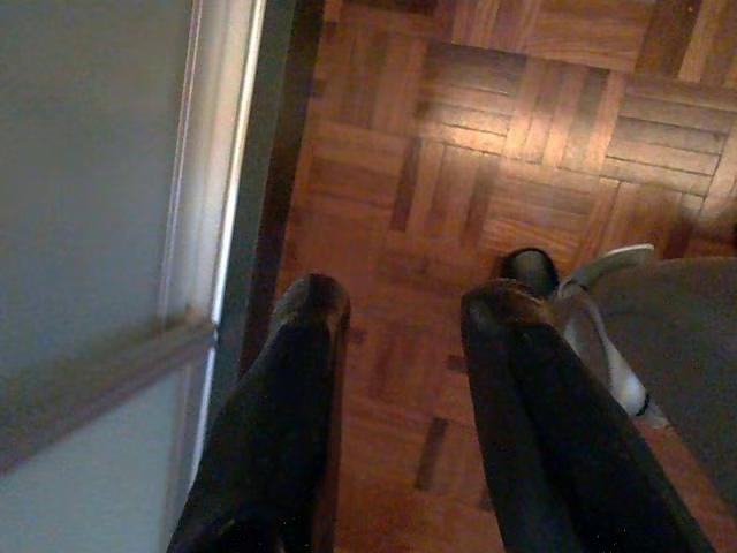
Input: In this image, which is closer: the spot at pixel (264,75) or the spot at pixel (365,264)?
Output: spot at pixel (264,75)
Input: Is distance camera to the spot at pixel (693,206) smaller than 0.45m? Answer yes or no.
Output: No.
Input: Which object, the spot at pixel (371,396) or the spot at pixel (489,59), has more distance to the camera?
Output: spot at pixel (371,396)
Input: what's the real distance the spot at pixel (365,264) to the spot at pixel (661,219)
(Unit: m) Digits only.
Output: 0.379
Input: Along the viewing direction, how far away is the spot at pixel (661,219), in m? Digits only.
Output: 0.580
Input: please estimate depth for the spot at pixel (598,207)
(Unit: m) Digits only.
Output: 0.590
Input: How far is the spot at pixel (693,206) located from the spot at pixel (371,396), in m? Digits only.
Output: 0.487
